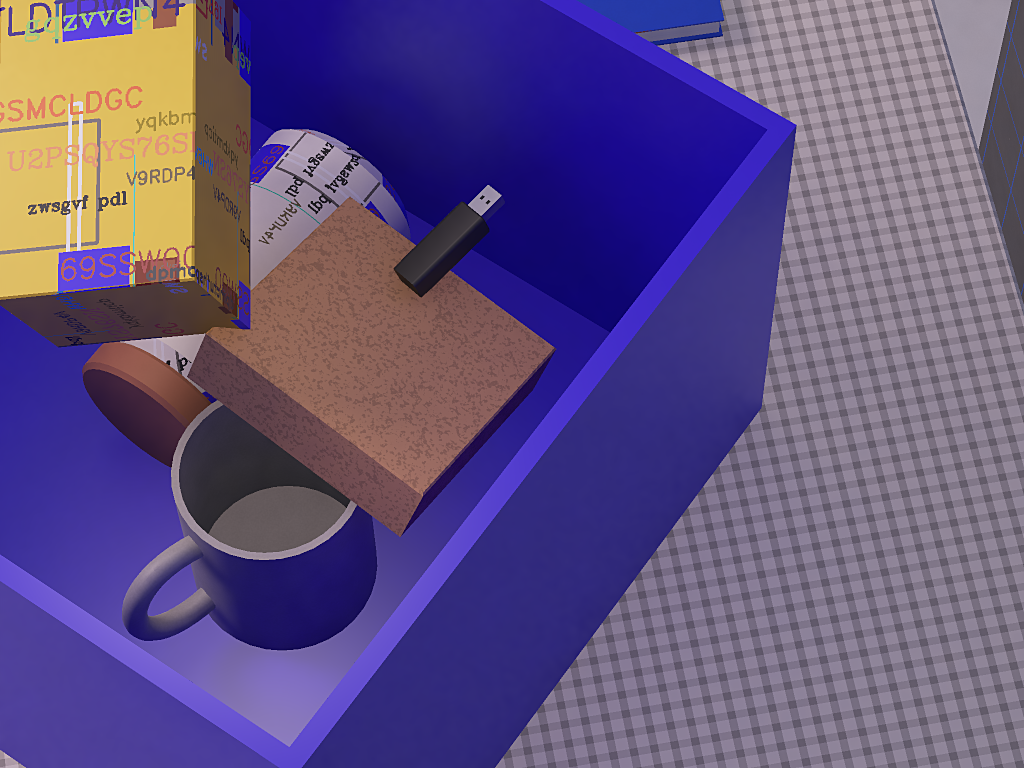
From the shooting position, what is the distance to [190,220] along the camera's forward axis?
1.135m

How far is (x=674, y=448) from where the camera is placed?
1223 mm

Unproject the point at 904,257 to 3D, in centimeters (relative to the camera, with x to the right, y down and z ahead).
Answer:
(16.8, -5.4, 135.2)

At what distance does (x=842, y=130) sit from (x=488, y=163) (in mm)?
187

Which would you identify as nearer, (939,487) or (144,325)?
(144,325)

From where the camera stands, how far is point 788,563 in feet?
4.218

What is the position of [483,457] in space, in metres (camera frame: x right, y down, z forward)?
(-0.012, 0.030, 1.306)

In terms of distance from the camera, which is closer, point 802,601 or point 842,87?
point 802,601

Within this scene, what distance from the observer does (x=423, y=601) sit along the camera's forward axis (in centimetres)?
104.0

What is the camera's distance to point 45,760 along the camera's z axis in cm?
121.7

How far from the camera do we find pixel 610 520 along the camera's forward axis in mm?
1195

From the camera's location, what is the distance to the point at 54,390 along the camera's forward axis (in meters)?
1.324

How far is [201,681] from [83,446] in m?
0.119

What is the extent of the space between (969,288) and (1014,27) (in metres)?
0.568

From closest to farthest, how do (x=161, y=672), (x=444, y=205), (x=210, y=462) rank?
(x=161, y=672) < (x=210, y=462) < (x=444, y=205)

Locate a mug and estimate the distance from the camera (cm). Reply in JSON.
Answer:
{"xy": [260, 517], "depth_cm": 129.1}

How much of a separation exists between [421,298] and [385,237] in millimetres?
31

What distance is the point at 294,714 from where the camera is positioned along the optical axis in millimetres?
1254
